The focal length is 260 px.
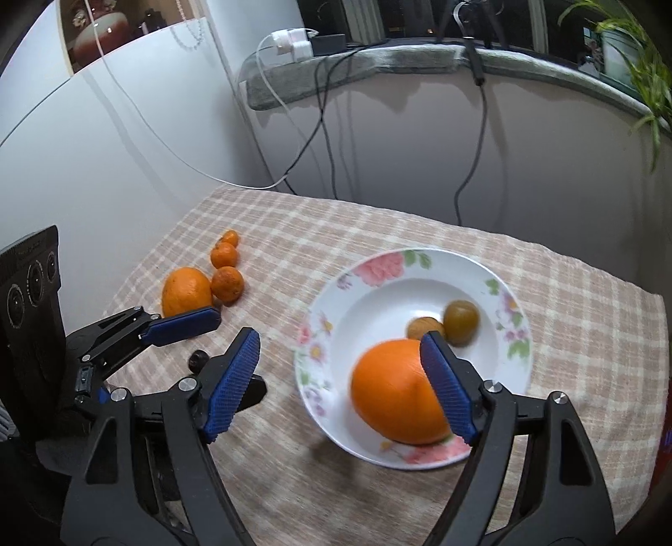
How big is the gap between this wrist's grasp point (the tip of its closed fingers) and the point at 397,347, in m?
0.04

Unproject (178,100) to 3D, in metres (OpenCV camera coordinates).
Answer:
(-0.311, -0.322, 0.355)

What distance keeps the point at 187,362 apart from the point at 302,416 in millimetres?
145

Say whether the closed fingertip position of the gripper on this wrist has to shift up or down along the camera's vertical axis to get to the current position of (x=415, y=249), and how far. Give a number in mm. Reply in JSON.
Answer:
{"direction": "up", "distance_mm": 51}

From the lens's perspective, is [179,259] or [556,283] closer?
[556,283]

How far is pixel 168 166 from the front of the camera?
1.301ft

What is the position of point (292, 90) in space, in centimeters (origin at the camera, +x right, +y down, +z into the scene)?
(-8.4, -32.3, 39.2)

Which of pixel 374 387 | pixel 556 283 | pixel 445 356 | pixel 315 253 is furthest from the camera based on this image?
pixel 315 253

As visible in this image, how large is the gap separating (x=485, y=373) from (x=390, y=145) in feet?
1.23

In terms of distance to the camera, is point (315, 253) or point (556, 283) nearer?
point (556, 283)

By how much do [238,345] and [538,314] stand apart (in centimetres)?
24.3

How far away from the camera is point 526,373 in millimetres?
131

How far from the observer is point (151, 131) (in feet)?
1.11

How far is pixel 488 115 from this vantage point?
274 mm

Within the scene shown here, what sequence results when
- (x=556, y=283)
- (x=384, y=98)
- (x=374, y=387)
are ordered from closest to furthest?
(x=374, y=387) → (x=556, y=283) → (x=384, y=98)

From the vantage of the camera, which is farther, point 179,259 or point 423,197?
point 423,197

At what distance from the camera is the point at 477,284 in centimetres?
19.5

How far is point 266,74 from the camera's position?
1.273 feet

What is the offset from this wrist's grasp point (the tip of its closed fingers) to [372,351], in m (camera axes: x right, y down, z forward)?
(0.020, 0.017, 0.025)

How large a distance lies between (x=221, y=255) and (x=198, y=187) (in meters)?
0.27

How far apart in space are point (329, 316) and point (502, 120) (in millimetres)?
345

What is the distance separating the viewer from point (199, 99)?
39.2 centimetres

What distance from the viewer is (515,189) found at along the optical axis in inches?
12.95

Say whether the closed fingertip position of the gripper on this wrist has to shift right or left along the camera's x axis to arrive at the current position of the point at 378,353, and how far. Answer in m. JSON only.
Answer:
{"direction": "right", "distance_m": 0.023}

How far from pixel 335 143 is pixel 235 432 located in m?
0.48

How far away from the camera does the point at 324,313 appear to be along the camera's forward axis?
210mm

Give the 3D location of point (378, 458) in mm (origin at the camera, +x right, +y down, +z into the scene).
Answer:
(24, 118, 125)
